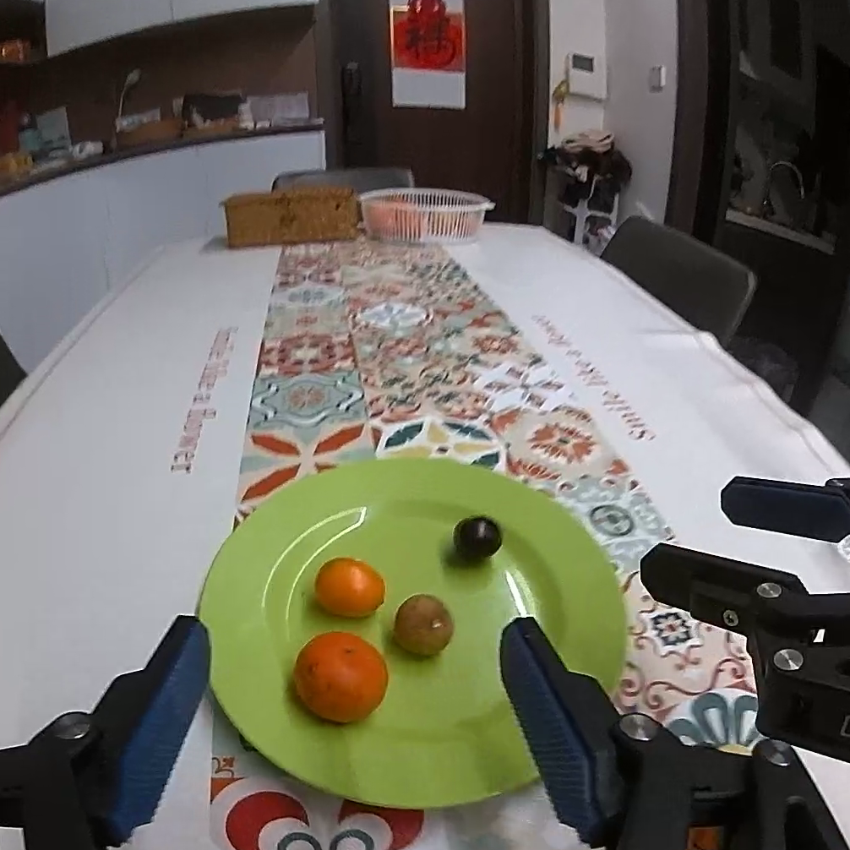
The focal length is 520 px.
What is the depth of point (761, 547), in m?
0.284
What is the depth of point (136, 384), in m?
0.482
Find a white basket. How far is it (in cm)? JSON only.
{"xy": [427, 215], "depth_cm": 86.8}
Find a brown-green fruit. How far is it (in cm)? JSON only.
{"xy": [422, 624], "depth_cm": 22.9}
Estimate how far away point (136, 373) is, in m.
0.500
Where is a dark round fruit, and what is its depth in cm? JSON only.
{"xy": [477, 538], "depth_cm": 27.1}
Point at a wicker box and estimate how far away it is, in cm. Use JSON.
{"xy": [291, 217], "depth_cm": 86.9}
